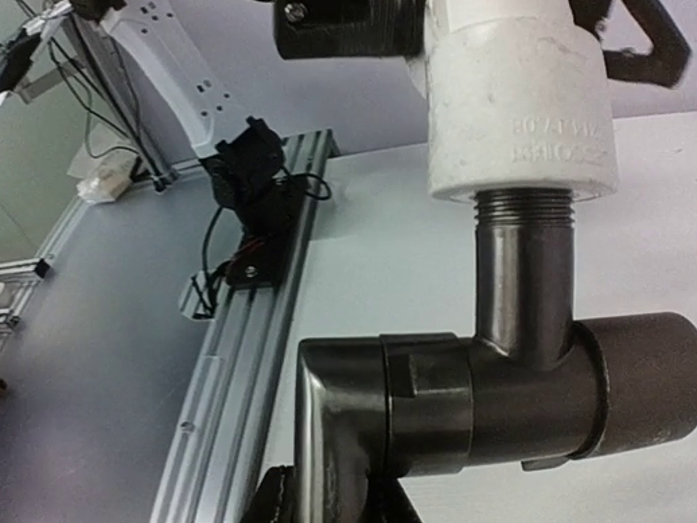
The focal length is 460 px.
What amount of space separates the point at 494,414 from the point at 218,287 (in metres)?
0.522

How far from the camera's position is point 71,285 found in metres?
0.672

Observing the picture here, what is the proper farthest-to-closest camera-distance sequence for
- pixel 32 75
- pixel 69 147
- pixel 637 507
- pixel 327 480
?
pixel 69 147 > pixel 32 75 > pixel 637 507 > pixel 327 480

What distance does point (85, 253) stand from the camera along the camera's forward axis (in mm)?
726

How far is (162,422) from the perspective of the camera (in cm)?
44.6

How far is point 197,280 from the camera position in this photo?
0.582 meters

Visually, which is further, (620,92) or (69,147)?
(69,147)

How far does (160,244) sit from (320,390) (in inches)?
25.93

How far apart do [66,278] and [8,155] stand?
0.998m

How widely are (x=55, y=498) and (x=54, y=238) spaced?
573 mm

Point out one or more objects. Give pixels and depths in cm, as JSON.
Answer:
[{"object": "fitting", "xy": [518, 90], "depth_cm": 7.5}]

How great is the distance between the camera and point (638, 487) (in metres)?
0.283

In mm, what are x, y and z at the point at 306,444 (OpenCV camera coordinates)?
(-7, 31, 74)

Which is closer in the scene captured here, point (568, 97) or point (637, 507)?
point (568, 97)

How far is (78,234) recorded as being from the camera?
0.777 m

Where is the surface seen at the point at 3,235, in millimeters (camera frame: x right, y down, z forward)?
(-1414, -99, 1539)

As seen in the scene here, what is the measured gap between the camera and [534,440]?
0.076 meters

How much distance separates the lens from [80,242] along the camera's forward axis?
0.757 m
